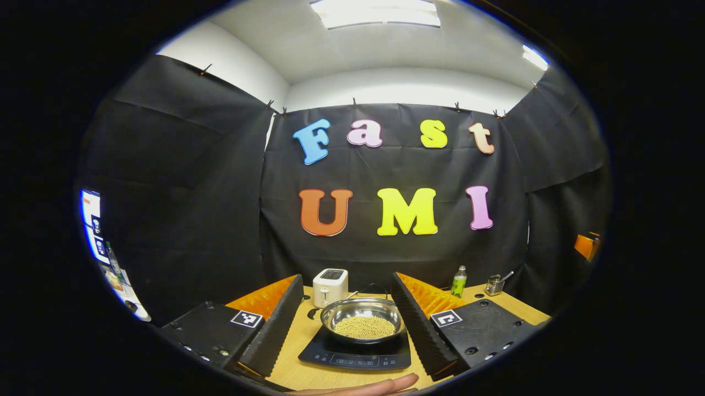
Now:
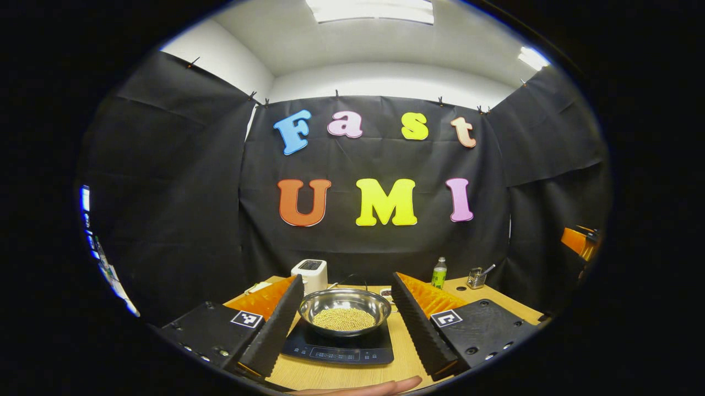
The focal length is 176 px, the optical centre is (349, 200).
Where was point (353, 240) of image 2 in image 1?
[374, 250]
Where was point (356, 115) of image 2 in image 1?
[375, 123]
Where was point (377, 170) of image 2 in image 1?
[398, 180]
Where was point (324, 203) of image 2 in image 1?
[346, 213]
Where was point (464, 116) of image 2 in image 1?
[481, 121]
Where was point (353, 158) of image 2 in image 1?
[374, 168]
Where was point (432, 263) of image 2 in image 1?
[453, 271]
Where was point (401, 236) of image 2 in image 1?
[422, 245]
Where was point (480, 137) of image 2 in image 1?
[497, 142]
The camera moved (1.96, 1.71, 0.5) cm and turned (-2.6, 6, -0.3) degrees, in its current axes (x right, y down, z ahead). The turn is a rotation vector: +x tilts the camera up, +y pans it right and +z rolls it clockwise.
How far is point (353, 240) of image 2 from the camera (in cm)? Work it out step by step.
In image 1: (374, 250)
Lens distortion: too large to triangulate
Depth: about 97.5 cm
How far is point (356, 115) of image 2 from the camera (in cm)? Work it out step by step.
In image 1: (375, 123)
Lens distortion: too large to triangulate
Depth: about 103.7 cm
